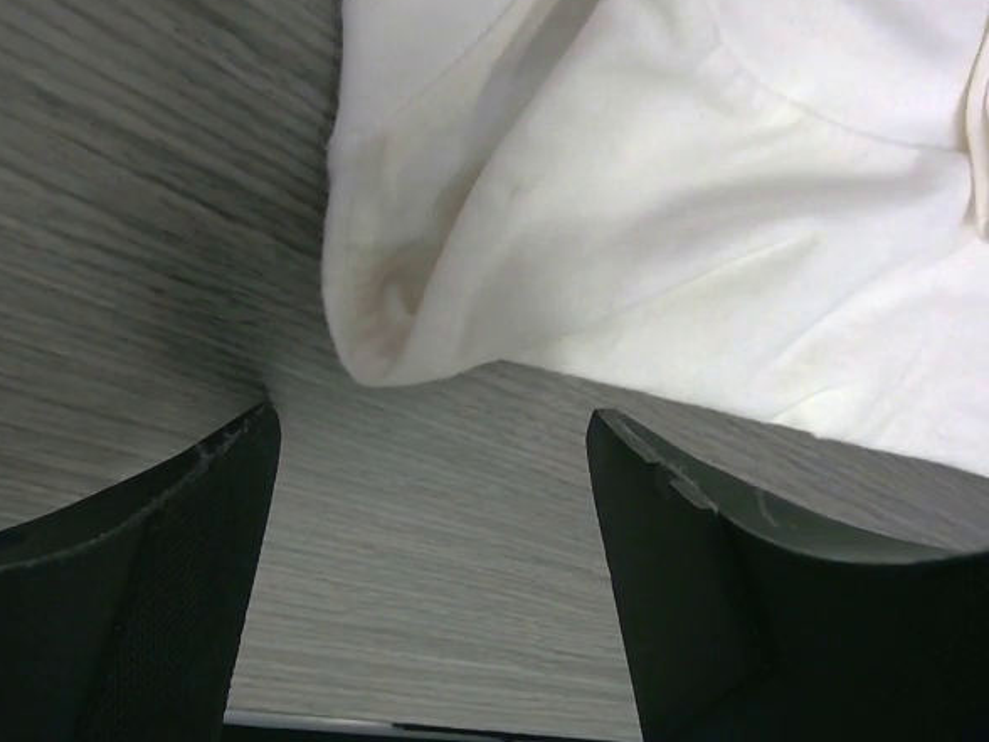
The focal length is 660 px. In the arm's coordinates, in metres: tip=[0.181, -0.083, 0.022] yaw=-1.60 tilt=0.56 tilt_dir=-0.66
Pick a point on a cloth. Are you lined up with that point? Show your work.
Cloth: at (670, 165)
Where the gripper would land: (416, 391)
Error right in the picture ~ 0.063 m
Error up in the picture ~ 0.052 m
Picture right, in the arm's axes = (cos(yaw), sin(yaw)) = (cos(-1.60), sin(-1.60)) = (-0.029, -1.000)
Picture up, in the arm's axes = (-sin(yaw), cos(yaw)) = (1.000, -0.029)
Move = error right * picture right + error up * picture up = 0.063 * (-0.029, -1.000) + 0.052 * (1.000, -0.029) = (0.050, -0.065) m
Goal = tip + move = (0.181, -0.083) + (0.050, -0.065) = (0.231, -0.148) m
Distance to move = sqrt(0.050**2 + (-0.065)**2) = 0.082 m
Lined up (within 0.02 m)? 0.082 >= 0.02, so no
